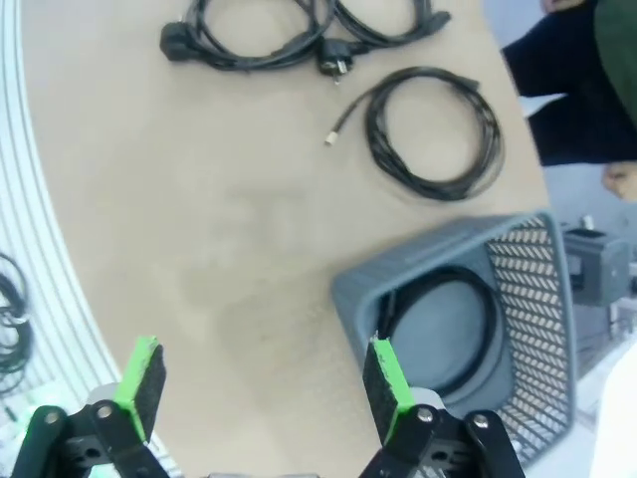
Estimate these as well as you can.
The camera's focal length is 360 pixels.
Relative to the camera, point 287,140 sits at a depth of 0.36m.
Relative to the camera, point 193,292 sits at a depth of 0.36m.
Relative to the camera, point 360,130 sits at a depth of 0.38m.
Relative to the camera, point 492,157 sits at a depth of 0.40m.
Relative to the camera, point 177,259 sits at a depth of 0.35m.
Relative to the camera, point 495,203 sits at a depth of 0.42m.
